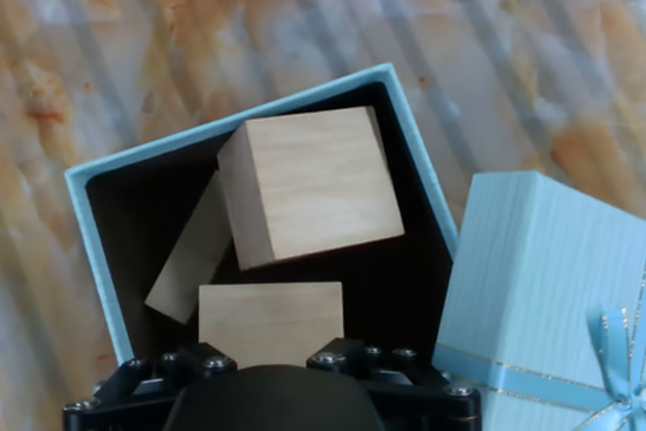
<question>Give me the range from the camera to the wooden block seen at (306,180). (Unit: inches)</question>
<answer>Approximately 10.3 inches</answer>
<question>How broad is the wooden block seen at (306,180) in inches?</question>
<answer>Approximately 3.0 inches</answer>
